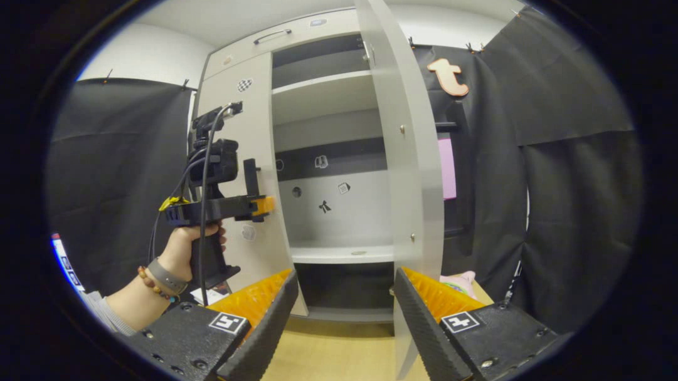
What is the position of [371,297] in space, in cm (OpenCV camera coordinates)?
(10.9, 40.8, 58.4)

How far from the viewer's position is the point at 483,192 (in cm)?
77.8

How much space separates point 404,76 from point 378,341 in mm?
782

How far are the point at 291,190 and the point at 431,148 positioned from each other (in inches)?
26.21

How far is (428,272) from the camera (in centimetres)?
11.7

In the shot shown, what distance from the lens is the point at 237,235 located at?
464mm

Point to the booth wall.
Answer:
(567,214)

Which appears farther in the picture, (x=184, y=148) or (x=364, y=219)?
(x=184, y=148)

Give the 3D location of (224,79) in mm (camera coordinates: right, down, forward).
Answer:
(-321, -355, 414)

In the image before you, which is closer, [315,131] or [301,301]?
[301,301]

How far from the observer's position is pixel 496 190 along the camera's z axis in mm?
758

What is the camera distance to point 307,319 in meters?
0.506

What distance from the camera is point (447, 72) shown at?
2.451ft

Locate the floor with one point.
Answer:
(341, 365)

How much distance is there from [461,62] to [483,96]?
0.258m

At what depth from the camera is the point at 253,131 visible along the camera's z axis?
41.5 cm

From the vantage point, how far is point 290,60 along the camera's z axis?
0.447 metres

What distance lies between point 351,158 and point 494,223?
80.2 centimetres
